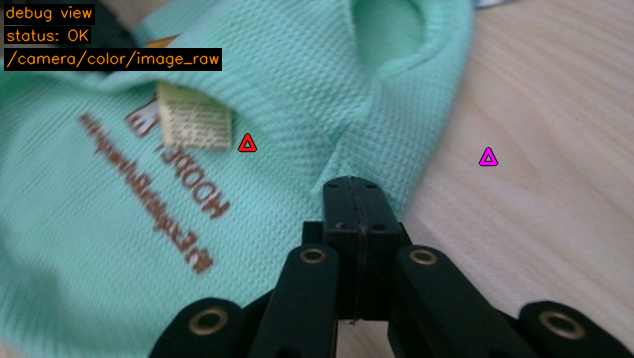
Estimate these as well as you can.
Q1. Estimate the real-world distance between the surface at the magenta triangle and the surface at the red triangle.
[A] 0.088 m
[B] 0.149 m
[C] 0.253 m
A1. [A] 0.088 m

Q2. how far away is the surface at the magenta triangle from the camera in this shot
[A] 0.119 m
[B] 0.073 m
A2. [A] 0.119 m

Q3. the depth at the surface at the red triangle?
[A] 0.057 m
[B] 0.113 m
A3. [B] 0.113 m

